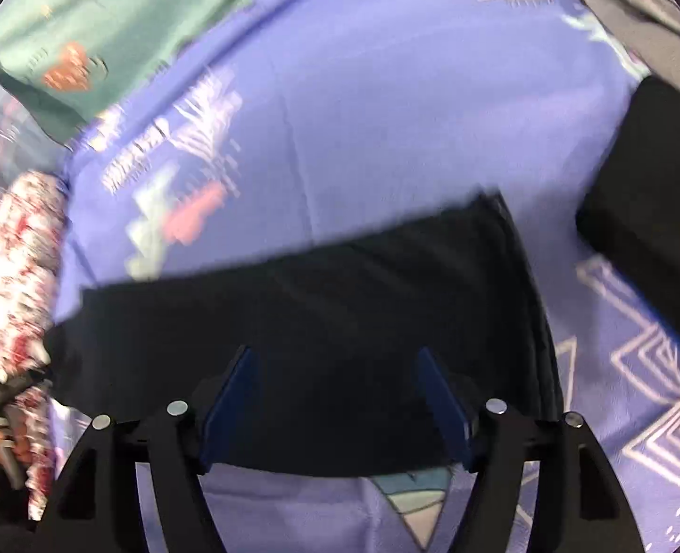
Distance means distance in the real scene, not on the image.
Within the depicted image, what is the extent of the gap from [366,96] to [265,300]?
18.3 cm

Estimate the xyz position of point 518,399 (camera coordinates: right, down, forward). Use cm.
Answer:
(8.5, 5.8, 11.0)

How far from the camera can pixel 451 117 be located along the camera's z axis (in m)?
0.176

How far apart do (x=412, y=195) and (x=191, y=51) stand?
19.63 inches

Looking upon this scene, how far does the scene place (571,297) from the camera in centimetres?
11.8

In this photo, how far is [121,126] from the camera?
15.43 inches

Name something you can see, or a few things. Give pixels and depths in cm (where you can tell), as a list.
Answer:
- pants [324, 325]: 15.9 cm
- green sheet [121, 23]

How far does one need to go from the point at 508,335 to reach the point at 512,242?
4.9cm

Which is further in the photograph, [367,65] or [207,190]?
[207,190]

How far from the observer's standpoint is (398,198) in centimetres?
17.4

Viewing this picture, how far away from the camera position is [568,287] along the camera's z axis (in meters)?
0.120

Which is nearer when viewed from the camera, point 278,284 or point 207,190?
point 278,284

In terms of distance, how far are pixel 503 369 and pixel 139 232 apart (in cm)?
37.7

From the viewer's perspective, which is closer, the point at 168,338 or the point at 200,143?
the point at 168,338

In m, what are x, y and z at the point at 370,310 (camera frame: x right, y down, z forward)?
(0.016, 0.018, 0.153)

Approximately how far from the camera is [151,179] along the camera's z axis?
30.6 centimetres

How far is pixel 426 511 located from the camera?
10.6 cm

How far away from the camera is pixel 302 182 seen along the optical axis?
20.8cm
